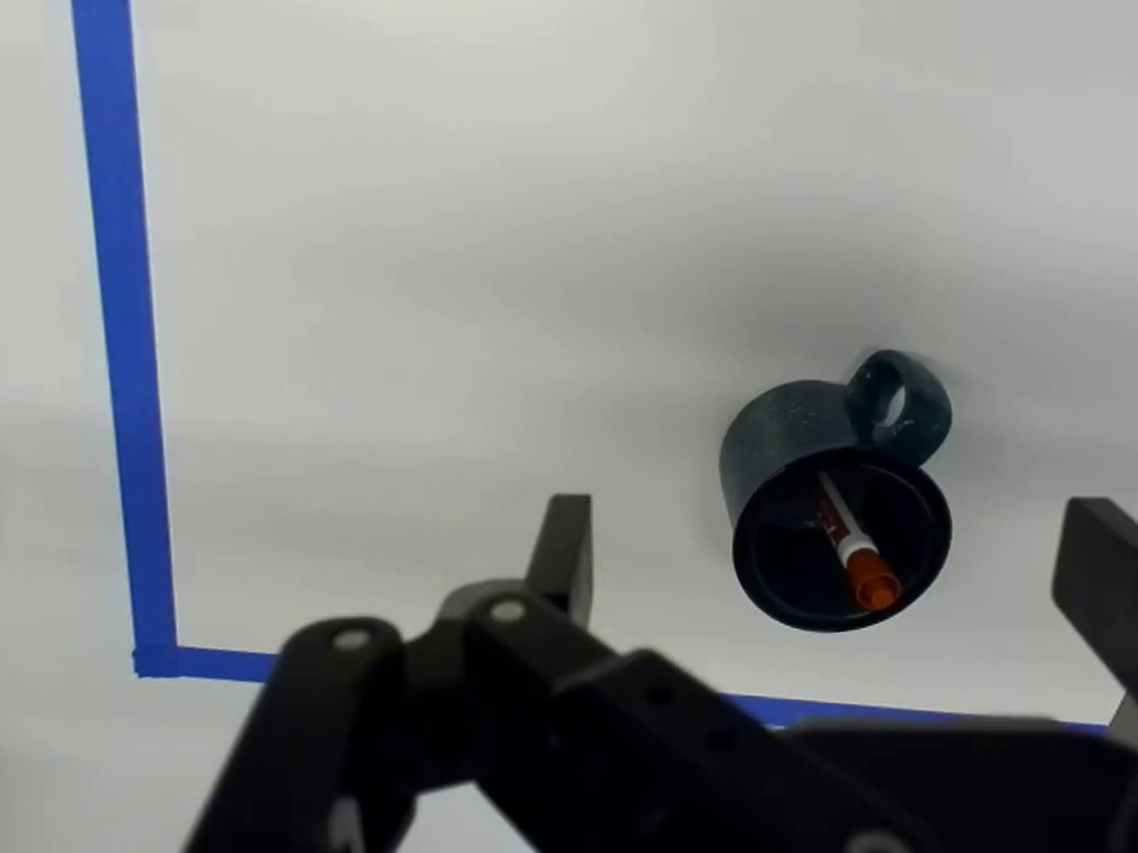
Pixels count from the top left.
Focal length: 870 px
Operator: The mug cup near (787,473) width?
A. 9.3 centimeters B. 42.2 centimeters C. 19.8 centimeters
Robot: A
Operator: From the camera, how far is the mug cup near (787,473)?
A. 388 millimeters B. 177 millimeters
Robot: A
